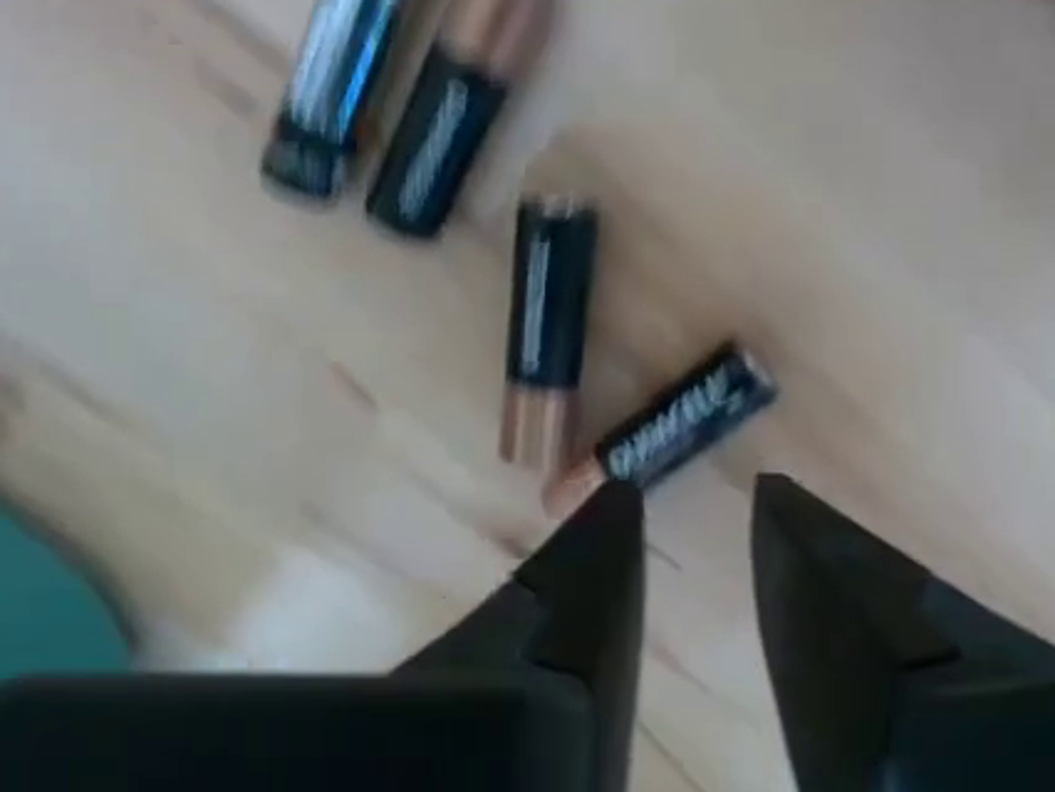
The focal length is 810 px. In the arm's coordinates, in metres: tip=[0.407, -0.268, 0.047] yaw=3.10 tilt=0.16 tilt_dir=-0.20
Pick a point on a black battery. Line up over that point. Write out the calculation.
Black battery: at (642, 451)
Going straight down, the gripper lands at: (703, 426)
Error right in the image ≈ -0.011 m
Error up in the image ≈ -0.006 m
Image right, in the arm's axes = (cos(yaw), sin(yaw)) = (cos(3.10), sin(3.10)) = (-0.999, 0.042)
Image up, in the arm's axes = (-sin(yaw), cos(yaw)) = (-0.042, -0.999)
Move = error right * image right + error up * image up = -0.011 * (-0.999, 0.042) + (-0.006) * (-0.042, -0.999) = (0.011, 0.006) m
New position = tip + move = (0.407, -0.268) + (0.011, 0.006) = (0.418, -0.262) m
Distance to move = sqrt(0.011^2 + 0.006^2) = 0.013 m
Lined up already (within 0.02 m)? 0.013 < 0.02, so yes
